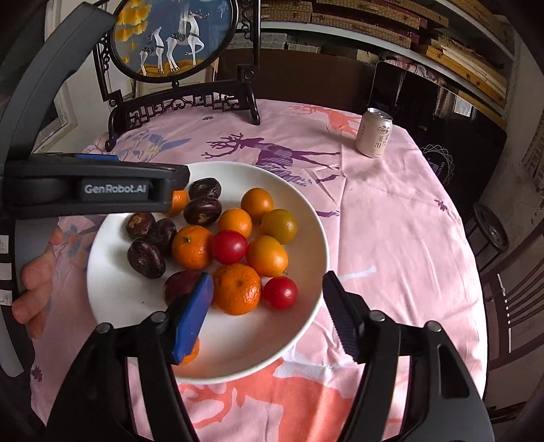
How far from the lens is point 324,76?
0.835m

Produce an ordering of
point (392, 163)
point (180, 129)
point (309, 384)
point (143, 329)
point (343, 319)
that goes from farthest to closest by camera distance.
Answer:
point (180, 129), point (392, 163), point (309, 384), point (343, 319), point (143, 329)

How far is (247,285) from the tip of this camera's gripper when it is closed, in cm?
3.7

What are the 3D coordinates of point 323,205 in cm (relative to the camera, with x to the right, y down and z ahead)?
(7.1, -2.2, 26.7)

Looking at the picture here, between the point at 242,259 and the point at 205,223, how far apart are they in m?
0.058

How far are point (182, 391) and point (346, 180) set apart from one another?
1.089 ft

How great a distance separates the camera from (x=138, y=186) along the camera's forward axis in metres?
0.086

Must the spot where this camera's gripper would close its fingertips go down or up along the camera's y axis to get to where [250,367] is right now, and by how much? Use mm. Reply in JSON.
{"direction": "down", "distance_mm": 67}

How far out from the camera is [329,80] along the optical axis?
843 mm

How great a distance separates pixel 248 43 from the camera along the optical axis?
85.3cm

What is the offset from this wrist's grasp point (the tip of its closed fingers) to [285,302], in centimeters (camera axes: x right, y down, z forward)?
(1.2, 3.0, 3.4)

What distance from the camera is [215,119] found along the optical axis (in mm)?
445

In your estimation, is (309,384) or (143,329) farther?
(309,384)

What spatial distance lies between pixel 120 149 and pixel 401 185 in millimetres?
583

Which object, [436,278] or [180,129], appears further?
[180,129]

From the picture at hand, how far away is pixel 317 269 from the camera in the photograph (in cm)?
18.1

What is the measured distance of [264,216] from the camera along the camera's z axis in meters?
0.210

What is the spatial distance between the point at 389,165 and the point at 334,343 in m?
0.342

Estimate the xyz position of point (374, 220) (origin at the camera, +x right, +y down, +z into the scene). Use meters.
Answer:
(0.139, -0.002, 0.254)

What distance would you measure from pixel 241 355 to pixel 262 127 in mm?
419

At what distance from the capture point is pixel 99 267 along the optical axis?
6.56 inches

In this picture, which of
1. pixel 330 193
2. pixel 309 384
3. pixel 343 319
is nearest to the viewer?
pixel 343 319

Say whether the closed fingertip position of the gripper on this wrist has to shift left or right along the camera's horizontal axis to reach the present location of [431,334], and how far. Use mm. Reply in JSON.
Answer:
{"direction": "right", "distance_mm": 64}

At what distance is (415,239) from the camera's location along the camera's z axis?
0.234 meters

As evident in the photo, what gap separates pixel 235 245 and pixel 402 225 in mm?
227

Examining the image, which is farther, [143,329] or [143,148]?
[143,148]

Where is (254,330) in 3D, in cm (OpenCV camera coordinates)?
(-1.3, 9.3, 16.2)
